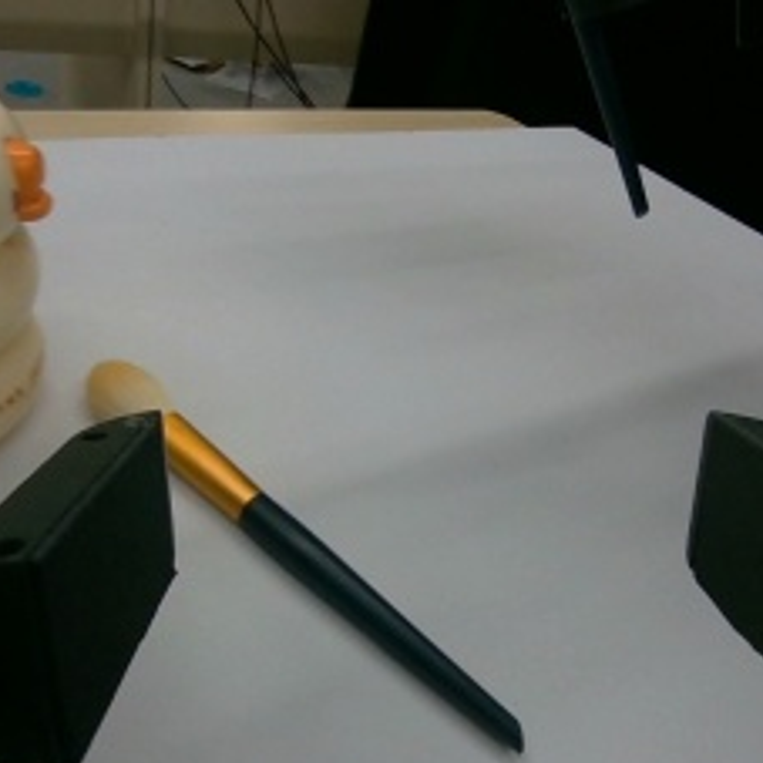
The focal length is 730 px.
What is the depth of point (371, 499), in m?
0.257
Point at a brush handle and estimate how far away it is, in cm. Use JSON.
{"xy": [290, 546], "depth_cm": 21.9}
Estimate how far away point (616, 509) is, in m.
0.283
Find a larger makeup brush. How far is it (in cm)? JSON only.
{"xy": [122, 391], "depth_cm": 24.7}
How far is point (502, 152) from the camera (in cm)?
57.7
